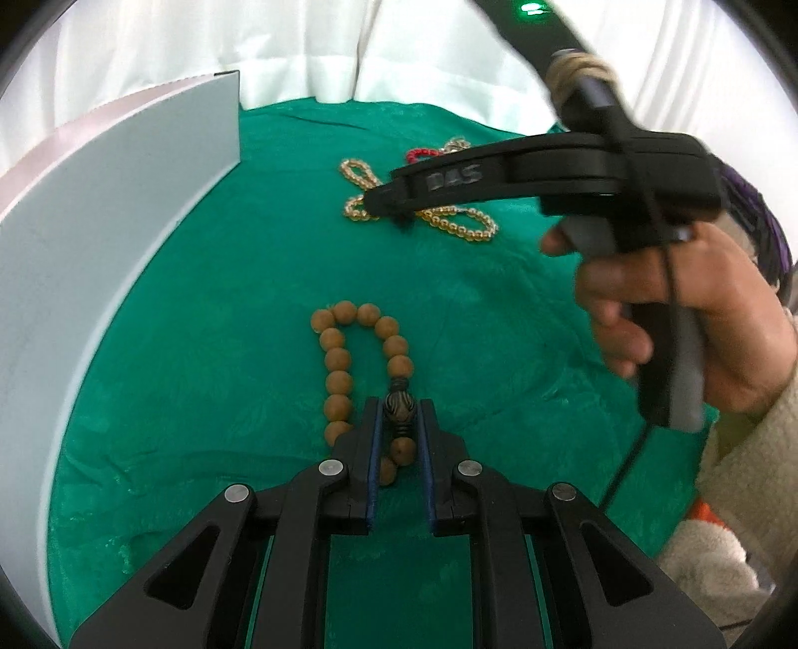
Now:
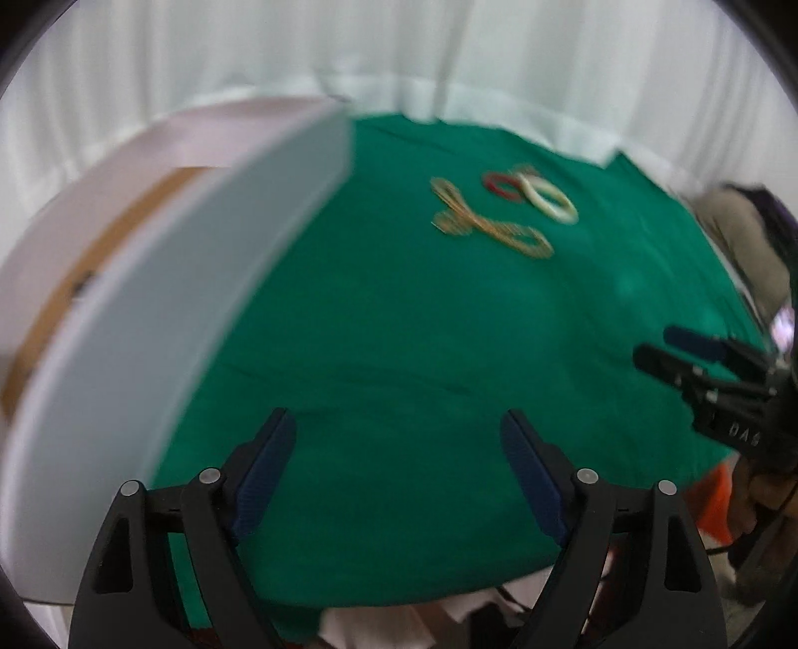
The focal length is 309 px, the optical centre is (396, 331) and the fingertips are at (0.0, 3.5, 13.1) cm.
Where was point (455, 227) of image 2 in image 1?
[370, 214]
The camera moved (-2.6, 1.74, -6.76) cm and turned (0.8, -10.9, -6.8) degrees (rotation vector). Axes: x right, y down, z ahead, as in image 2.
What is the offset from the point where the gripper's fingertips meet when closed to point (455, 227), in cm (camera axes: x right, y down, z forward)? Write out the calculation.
Same point in image 1: (370, 214)
Lens distortion: too large to triangulate
Estimated depth: about 28.4 cm
Right of the camera: about 5.8 cm
Down from the camera: about -10.0 cm
From the fingertips = (right, down, depth) - fingertips = (5.8, -10.0, 28.4) - (0.0, 3.5, 13.1) = (5.8, -13.5, 15.3) cm
Between the fingers? no
